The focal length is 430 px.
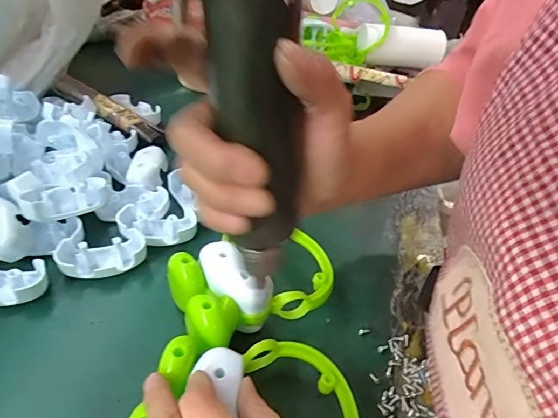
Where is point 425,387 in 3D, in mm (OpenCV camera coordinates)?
(105, 128, 303)

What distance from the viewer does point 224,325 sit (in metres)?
0.290

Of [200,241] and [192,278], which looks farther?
[200,241]

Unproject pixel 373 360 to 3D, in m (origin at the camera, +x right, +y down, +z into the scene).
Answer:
(0.071, 0.113, 0.318)

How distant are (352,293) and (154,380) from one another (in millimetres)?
187

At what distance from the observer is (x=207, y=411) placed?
193 millimetres

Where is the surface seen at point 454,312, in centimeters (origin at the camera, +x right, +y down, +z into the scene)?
(9.4, 5.6, 22.8)

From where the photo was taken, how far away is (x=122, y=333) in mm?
319

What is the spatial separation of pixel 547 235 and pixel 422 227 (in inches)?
10.91

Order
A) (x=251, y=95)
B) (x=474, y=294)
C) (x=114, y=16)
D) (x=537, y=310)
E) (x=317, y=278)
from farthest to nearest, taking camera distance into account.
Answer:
(x=114, y=16)
(x=317, y=278)
(x=474, y=294)
(x=251, y=95)
(x=537, y=310)

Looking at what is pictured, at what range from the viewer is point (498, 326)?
0.169 m

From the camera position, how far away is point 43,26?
0.450 metres

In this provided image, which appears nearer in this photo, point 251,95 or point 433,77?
point 251,95

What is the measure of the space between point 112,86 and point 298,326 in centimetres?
57.5

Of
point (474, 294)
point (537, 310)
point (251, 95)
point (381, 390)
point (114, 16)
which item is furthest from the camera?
point (114, 16)

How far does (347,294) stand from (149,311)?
164 millimetres

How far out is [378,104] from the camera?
74.2 centimetres

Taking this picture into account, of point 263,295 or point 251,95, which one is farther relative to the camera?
point 263,295

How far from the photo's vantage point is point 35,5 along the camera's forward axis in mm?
426

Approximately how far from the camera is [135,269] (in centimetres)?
35.7

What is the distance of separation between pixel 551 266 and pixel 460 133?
146 millimetres

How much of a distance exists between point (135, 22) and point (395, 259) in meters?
0.528

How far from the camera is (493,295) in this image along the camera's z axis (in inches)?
6.96
